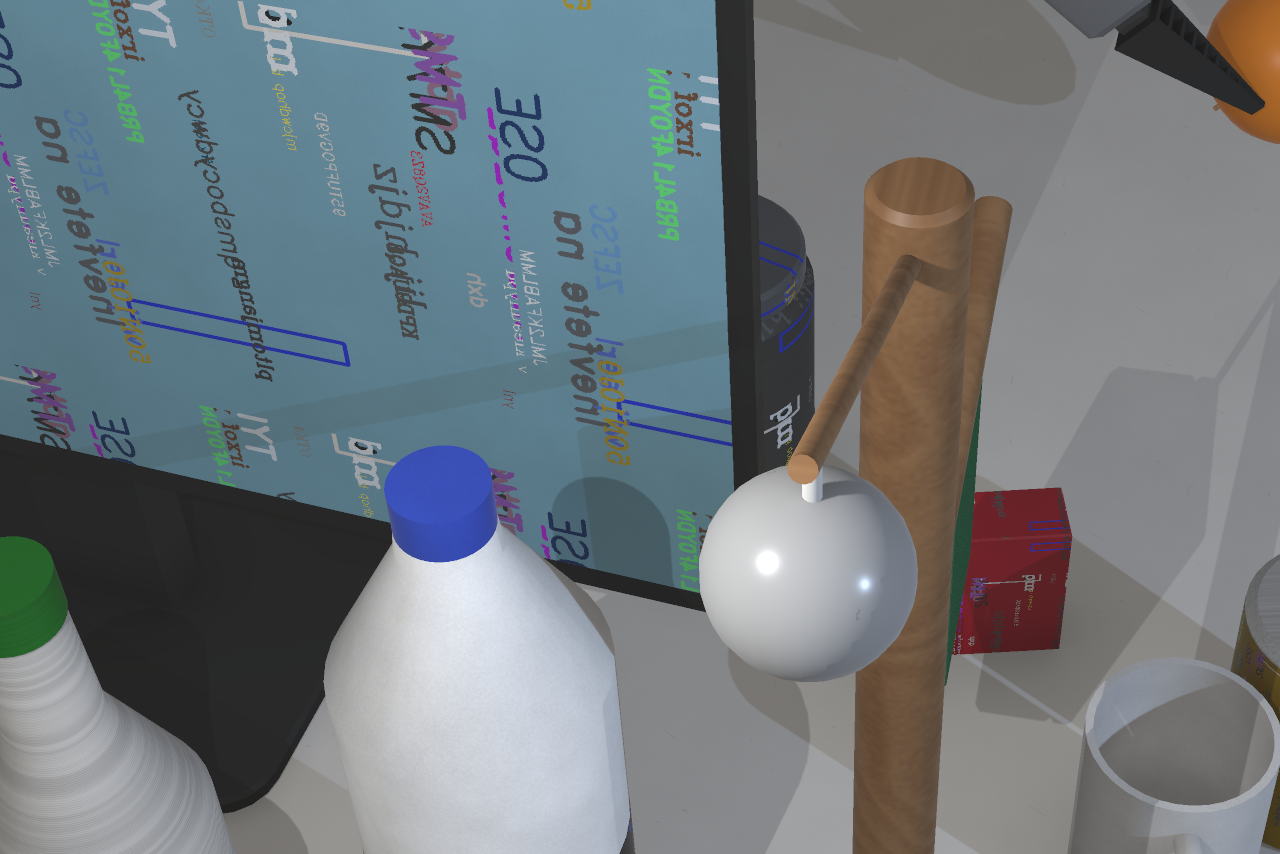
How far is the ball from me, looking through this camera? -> Around 39.0 centimeters
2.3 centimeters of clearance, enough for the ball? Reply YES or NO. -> NO
